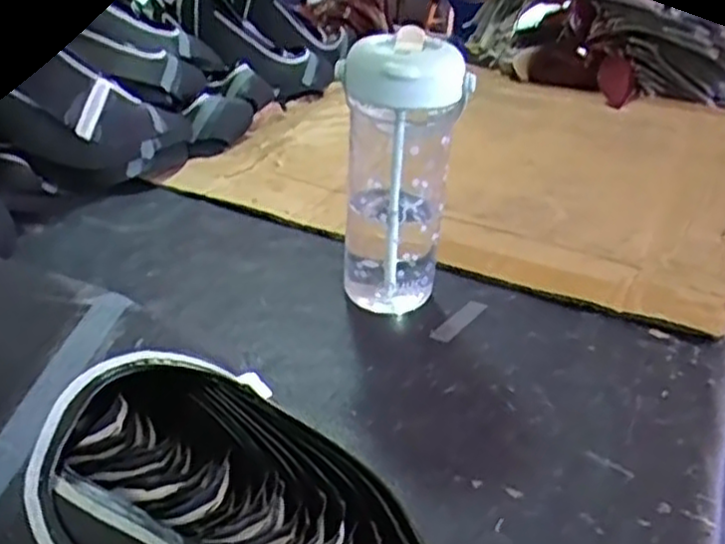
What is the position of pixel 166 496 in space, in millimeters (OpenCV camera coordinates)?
(-89, 103, 342)

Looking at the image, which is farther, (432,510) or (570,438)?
(570,438)

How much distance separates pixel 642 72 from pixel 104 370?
1104mm

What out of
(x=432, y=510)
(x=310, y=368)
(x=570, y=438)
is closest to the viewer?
(x=432, y=510)

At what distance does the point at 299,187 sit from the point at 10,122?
0.989ft

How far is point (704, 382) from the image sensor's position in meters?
0.560

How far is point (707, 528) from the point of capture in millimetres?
437

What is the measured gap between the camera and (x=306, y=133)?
3.359 feet

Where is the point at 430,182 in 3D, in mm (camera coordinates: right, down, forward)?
(53, -69, 581)

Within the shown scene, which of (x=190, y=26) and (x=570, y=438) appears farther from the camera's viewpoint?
(x=190, y=26)

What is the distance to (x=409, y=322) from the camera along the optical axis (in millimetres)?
619

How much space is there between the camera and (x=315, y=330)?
0.611m

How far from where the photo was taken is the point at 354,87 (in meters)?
0.552

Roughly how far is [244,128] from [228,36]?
0.197 meters

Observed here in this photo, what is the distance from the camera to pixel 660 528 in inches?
16.99

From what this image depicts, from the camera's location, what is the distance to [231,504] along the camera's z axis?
0.354 m

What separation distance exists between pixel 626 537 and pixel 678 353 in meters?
0.214

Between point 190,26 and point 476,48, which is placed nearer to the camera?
point 190,26

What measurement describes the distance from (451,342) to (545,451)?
0.426ft

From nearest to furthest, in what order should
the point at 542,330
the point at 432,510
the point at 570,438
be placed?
the point at 432,510 → the point at 570,438 → the point at 542,330

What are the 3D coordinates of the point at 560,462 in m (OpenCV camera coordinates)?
(0.127, 0.123, 0.482)

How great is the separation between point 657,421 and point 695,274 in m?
0.222

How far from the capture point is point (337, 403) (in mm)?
518
